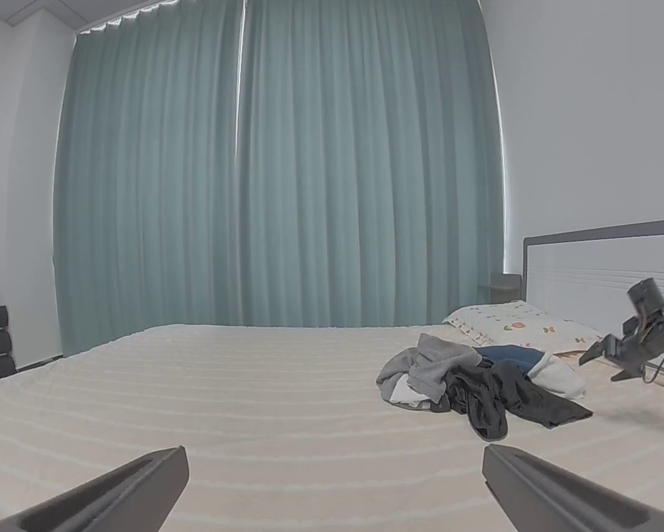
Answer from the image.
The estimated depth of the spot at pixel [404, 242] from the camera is 1.9 meters.
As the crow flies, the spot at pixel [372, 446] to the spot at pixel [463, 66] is 2.3 meters.
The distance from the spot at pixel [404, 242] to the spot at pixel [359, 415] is 1.4 meters.
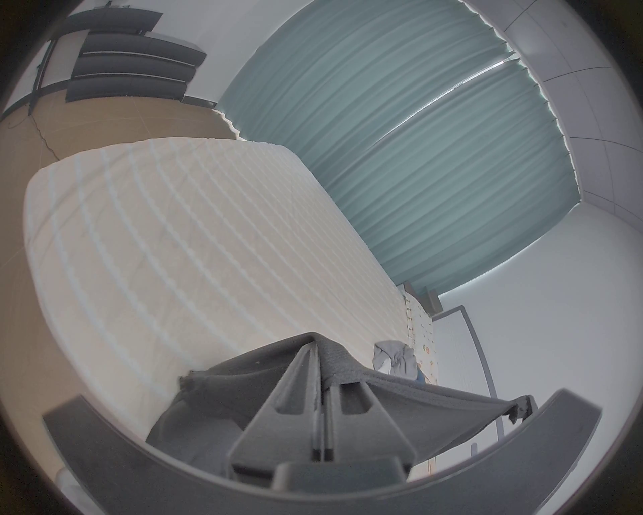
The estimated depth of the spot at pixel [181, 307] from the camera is 0.3 meters.
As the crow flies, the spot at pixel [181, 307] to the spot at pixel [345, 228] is 1.1 meters.
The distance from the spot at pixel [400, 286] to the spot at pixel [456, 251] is 0.7 meters.
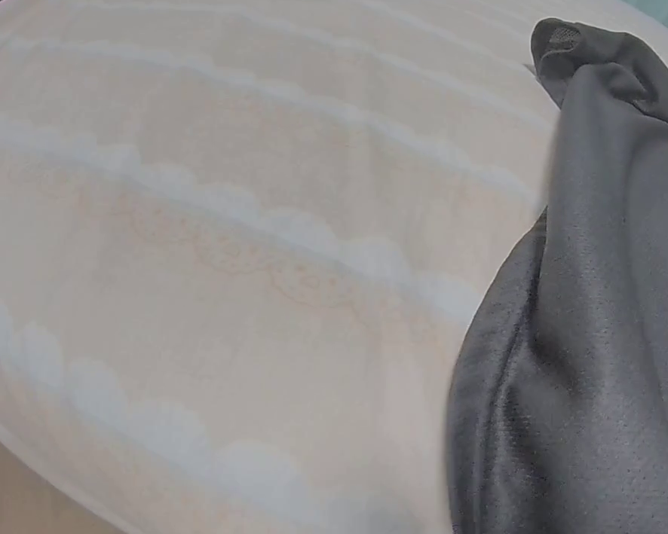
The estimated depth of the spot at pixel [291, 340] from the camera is 0.1 meters.
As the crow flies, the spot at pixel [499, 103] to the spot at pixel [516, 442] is 0.2 meters.
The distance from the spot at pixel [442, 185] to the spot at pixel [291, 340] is 0.1 meters.
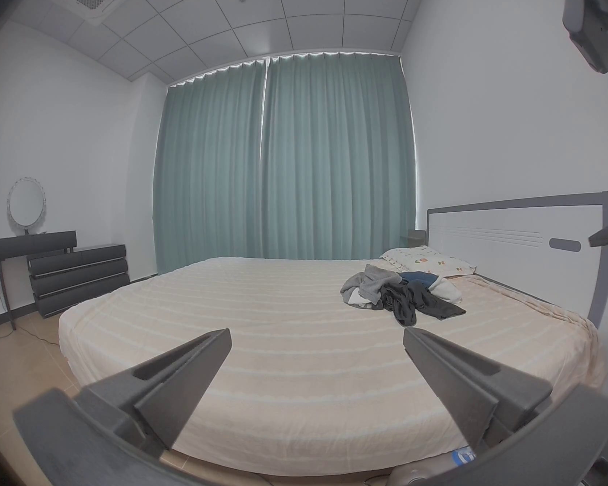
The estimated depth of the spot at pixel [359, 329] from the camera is 0.5 meters.
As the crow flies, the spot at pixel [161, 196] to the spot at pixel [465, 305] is 3.2 meters.
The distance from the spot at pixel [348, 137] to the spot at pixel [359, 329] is 1.9 meters.
